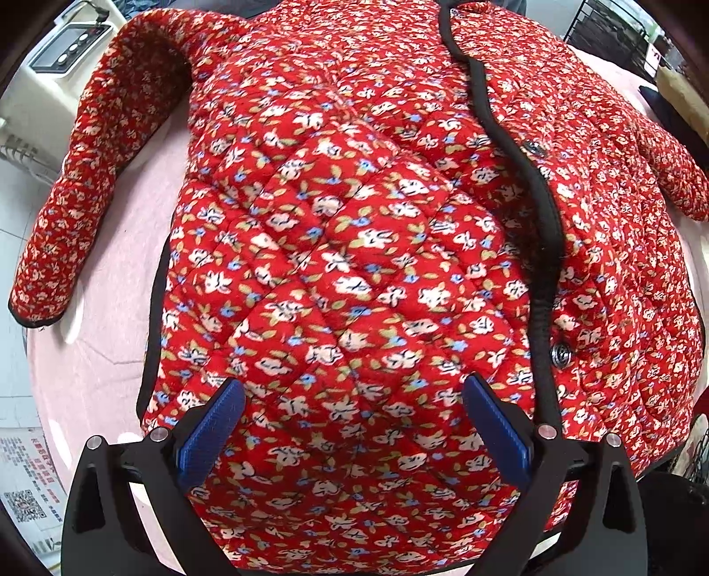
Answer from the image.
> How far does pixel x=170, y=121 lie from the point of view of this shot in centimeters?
That's 24.1 centimetres.
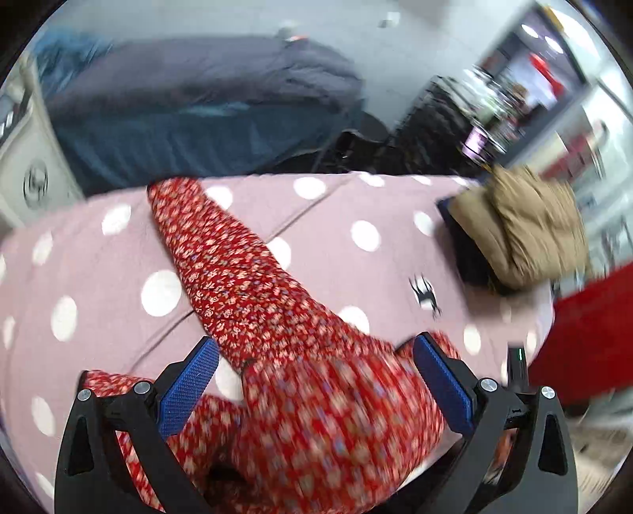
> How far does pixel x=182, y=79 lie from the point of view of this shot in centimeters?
That's 53.2 centimetres.
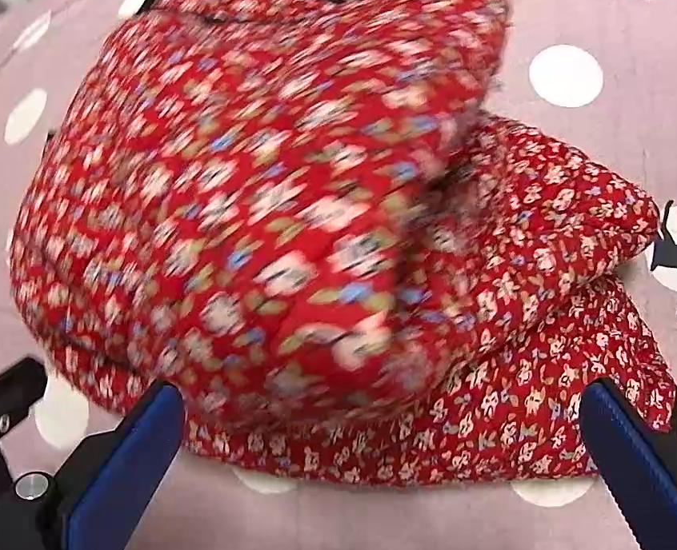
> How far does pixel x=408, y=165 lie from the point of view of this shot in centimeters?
That's 13.0 centimetres.
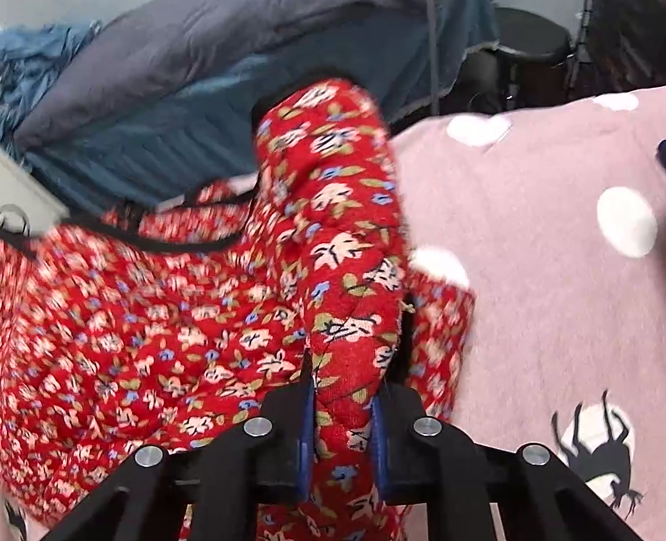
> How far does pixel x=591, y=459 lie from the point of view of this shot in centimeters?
That's 18.9 centimetres.
